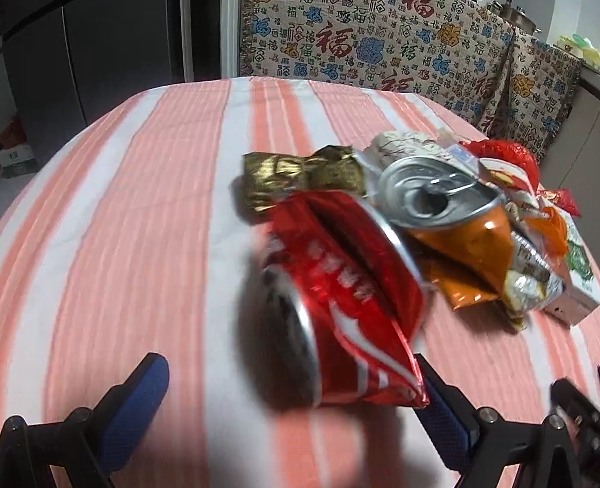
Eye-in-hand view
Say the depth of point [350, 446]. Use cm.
9.4 centimeters
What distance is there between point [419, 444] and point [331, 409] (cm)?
4.7 centimeters
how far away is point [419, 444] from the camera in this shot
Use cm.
9.6 centimeters
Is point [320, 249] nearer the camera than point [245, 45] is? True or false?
True
